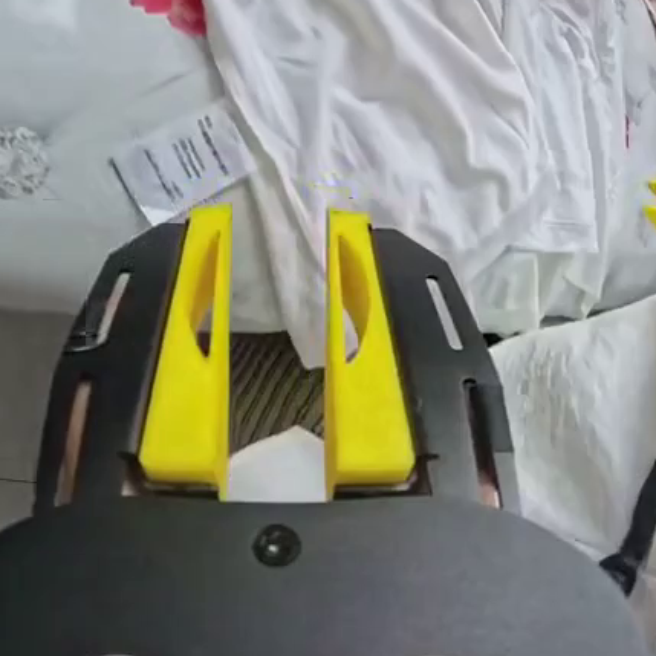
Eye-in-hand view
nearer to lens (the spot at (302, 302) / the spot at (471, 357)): the spot at (471, 357)
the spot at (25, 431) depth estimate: 32 in
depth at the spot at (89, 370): 3 in
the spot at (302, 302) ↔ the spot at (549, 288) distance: 8 in
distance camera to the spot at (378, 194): 8 in
